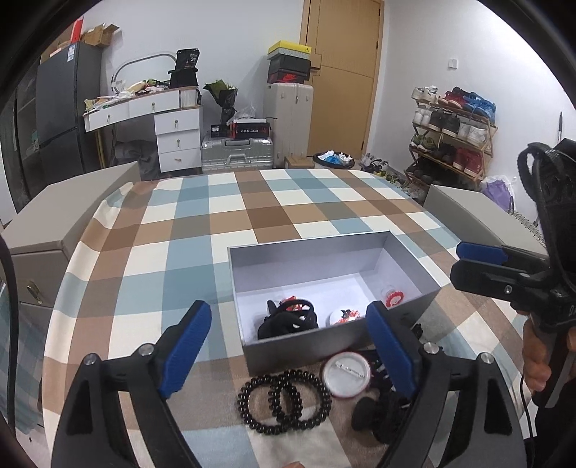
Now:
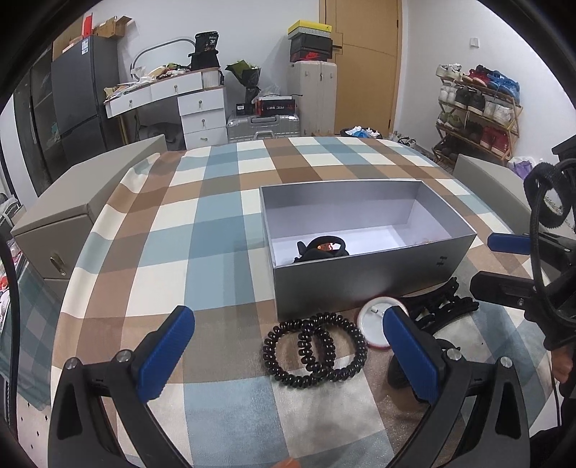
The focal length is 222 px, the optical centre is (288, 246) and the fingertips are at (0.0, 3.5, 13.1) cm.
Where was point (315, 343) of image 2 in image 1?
[284, 396]
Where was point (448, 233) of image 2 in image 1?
[414, 285]
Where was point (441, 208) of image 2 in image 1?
[408, 260]
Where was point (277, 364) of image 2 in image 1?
[250, 415]
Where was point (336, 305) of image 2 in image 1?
[302, 362]
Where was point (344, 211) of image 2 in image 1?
[312, 264]
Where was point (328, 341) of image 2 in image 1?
[295, 395]
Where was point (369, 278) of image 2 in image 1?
[334, 337]
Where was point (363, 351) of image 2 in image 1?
[327, 402]
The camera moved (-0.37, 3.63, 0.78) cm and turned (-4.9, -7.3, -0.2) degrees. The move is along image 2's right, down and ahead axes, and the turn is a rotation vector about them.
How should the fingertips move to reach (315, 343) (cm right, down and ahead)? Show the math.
Match in image 1: (284, 396)
Lens distortion: too large to triangulate
Estimated depth ≈ 14.9 cm
Right of the camera ≈ 2.0 cm
Down from the camera ≈ 7.0 cm
From the fingertips = (right, down, depth) - fingertips = (2.0, 7.0, 14.9) - (0.0, 3.5, 13.1) = (2.0, 3.5, 1.8) cm
Between the fingers? no
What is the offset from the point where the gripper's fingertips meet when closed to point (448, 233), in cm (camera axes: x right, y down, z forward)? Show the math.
Match in image 1: (414, 285)
Lens distortion: too large to triangulate
Estimated depth ≈ 18.2 cm
Right of the camera ≈ 16.2 cm
Down from the camera ≈ -1.3 cm
From the fingertips = (right, down, depth) - fingertips = (16.2, -1.3, 18.2) - (0.0, 3.5, 13.1) = (16.2, -4.8, 5.1) cm
Between the fingers? no
